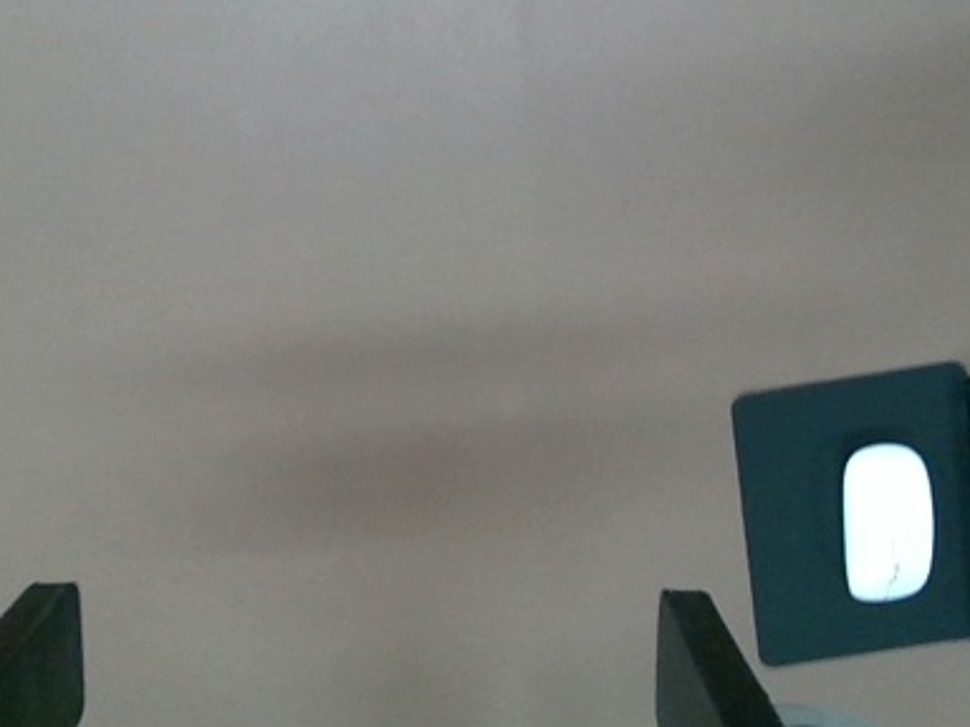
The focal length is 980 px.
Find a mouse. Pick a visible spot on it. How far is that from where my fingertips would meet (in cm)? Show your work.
Where the fingertips would meet: pixel (373, 610), depth ≈ 16.4 cm
Mouse: pixel (887, 526), depth ≈ 66.5 cm
Forward = object depth - fingertip depth = 66.5 - 16.4 = 50.1 cm
Right of the fingertips ≈ 32.0 cm
Down from the fingertips ≈ 13.3 cm
Straight-line distance = sqrt(forward^2 + right^2 + down^2) = sqrt(50.1^2 + 32.0^2 + 13.3^2) = 60.9 cm
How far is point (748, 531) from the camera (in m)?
0.676
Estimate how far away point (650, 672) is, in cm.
69.5
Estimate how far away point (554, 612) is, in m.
0.688
